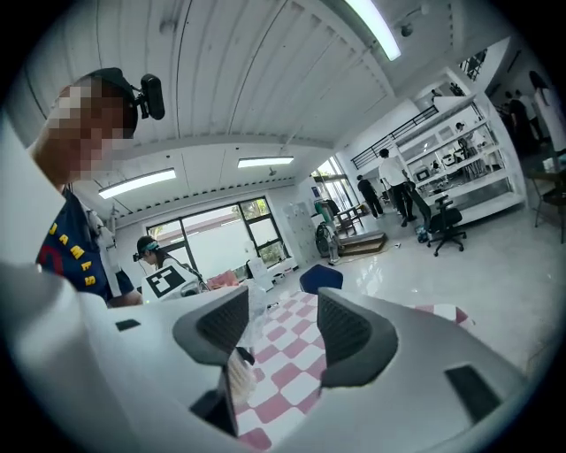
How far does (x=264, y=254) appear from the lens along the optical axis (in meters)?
3.960

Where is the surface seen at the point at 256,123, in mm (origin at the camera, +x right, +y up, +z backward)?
(-418, 1568, -1799)

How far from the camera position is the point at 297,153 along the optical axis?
313.6cm

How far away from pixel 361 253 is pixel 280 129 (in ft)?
10.296

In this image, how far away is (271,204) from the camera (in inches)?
165.96

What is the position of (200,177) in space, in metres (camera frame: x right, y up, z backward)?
(-1.771, 0.968, -2.495)

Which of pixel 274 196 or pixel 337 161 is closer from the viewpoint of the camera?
pixel 274 196

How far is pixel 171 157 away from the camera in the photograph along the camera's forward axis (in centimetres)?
163.7

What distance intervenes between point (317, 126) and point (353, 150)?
5618mm

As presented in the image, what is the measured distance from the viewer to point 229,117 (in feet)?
4.878

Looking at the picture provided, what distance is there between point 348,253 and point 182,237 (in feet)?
14.468

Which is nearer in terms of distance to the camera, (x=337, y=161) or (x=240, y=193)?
(x=240, y=193)

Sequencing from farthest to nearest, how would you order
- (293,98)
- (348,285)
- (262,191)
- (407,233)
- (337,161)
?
(337,161) → (262,191) → (407,233) → (348,285) → (293,98)

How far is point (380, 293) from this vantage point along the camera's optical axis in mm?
1397

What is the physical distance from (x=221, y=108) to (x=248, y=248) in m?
2.784

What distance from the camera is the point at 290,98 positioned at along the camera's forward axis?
1.518 metres

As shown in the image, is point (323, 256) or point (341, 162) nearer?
point (323, 256)

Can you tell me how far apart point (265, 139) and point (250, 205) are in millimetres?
2287

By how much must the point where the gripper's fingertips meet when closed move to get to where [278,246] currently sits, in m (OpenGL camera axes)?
(-0.162, -0.702, -4.098)

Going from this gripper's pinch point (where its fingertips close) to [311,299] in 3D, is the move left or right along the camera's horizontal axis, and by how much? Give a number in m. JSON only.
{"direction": "right", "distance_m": 0.162}

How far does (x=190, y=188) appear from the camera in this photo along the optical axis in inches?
107.07

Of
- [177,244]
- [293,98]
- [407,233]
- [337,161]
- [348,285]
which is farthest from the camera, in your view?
[337,161]

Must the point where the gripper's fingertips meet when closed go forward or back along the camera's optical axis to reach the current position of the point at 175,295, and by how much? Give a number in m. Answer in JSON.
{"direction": "forward", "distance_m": 0.044}

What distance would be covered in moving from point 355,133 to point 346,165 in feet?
12.519

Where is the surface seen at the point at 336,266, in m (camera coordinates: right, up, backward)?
(1.245, -1.034, -2.923)

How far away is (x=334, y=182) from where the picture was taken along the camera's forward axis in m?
5.540

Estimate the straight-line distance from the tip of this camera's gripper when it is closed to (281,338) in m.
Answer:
0.541
